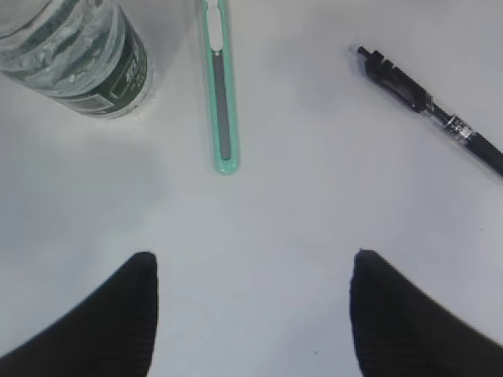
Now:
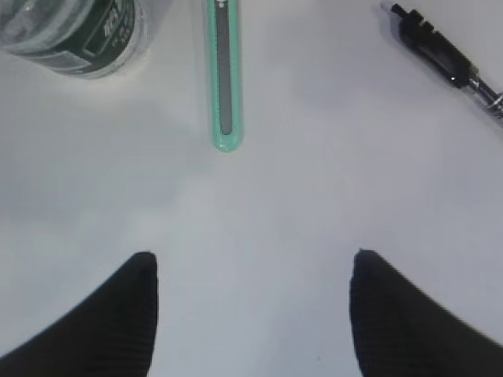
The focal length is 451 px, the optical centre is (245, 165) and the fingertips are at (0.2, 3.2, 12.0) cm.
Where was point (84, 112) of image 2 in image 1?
[102, 148]
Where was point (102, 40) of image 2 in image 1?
[124, 85]
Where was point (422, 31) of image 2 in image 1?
[384, 68]
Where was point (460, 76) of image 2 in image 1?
[418, 103]
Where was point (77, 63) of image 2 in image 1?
[103, 105]
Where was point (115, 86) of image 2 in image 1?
[130, 124]
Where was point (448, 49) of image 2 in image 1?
[406, 81]
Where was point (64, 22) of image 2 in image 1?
[100, 70]
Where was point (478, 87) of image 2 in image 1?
[434, 111]
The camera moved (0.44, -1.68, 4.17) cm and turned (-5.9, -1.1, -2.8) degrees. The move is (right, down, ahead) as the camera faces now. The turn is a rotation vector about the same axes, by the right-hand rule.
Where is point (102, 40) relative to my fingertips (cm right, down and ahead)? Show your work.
Same point in image 1: (124, 85)
Lens distortion: small
Without the rotation = (124, 85) rotated by (5.9, 1.1, 2.8) degrees = (136, 31)
Parallax in x = 136 − 102 = 34 px
Pixels from centre = 136 − 245 = -109 px
Depth = (focal length × move right − pixels from centre × move ahead) ÷ parallax = (451 × 0.44 − (-109) × 4.17) ÷ 34 = (198.44 − (-454.53)) ÷ 34 = 652.97 ÷ 34 = 19.2 cm
Right of the camera = (x − centre x) × depth ÷ focal length = (102 − 245) × 19.2 ÷ 451 = -6.1 cm
Down from the camera = (y − centre y) × depth ÷ focal length = (40 − 165) × 19.2 ÷ 451 = -5.3 cm
From the fingertips = (right, down, depth) − fingertips = (-6.1, -5.3, 19.2) − (0.2, 3.2, 12.0) = (-6.3, -8.5, 7.2) cm
Between the fingers? no
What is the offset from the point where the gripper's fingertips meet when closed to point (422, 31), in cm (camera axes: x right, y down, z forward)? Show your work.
Same point in image 1: (384, 68)
Lens distortion: small
Without the rotation = (384, 68) rotated by (5.9, 1.1, 2.8) degrees = (403, 25)
Parallax in x = 403 − 422 = -19 px
Pixels from centre = 403 − 245 = 158 px
Depth = (focal length × move right − pixels from centre × move ahead) ÷ parallax = (451 × 0.44 − 158 × 4.17) ÷ (-19) = (198.44 − 658.86) ÷ (-19) = -460.42 ÷ (-19) = 24.2 cm
Right of the camera ≈ 9.4 cm
Down from the camera ≈ -7.1 cm
From the fingertips = (right, down, depth) − fingertips = (9.4, -7.1, 24.2) − (0.2, 3.2, 12.0) = (9.2, -10.3, 12.2) cm
Between the fingers? no
